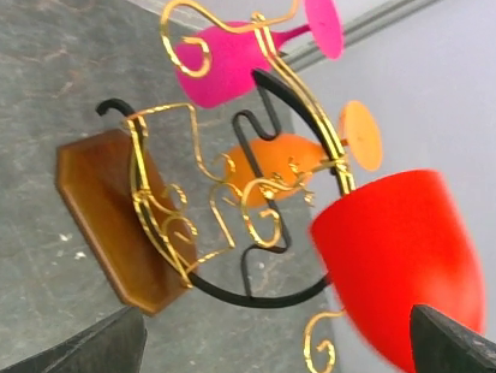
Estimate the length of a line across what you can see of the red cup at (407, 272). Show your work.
True span ≈ 7.8 cm
Opposite edges: (342, 302), (472, 243)
Span in the image = √((472 - 342)² + (302 - 243)²) = 143 px
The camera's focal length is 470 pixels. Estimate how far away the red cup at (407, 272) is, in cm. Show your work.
Depth = focal length · true span / span in the image = 470 · 7.8 / 143 = 25.6 cm
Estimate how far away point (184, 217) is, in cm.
62.4
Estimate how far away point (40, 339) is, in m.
0.45
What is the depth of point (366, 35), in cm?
87.1
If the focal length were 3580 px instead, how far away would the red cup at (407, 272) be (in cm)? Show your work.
Depth = focal length · true span / span in the image = 3580 · 7.8 / 143 = 195.3 cm
